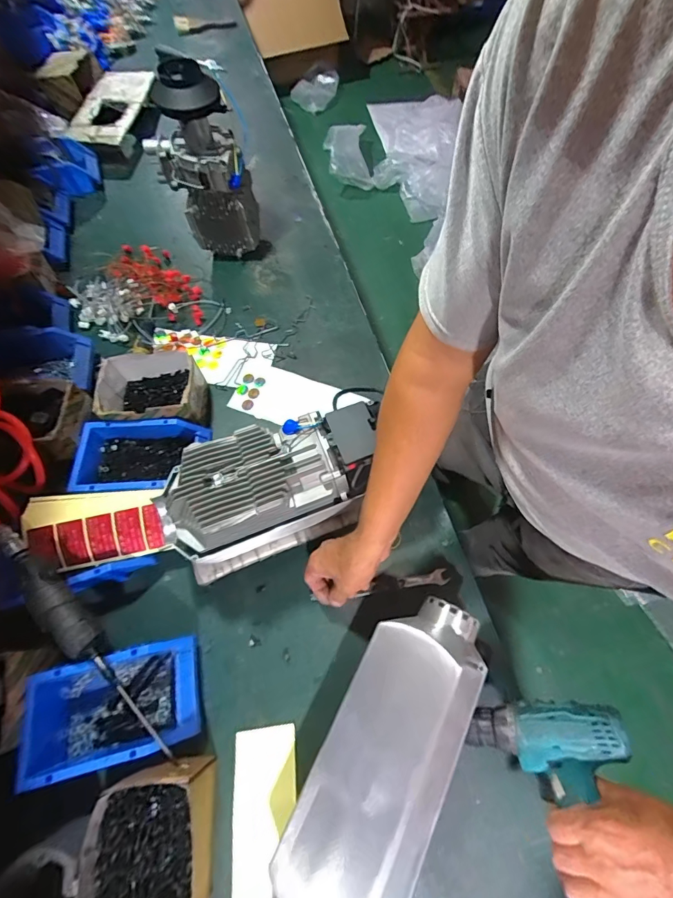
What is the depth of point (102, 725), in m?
0.485
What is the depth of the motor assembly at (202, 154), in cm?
79.9
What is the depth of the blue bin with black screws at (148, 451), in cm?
66.6
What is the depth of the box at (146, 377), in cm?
70.9
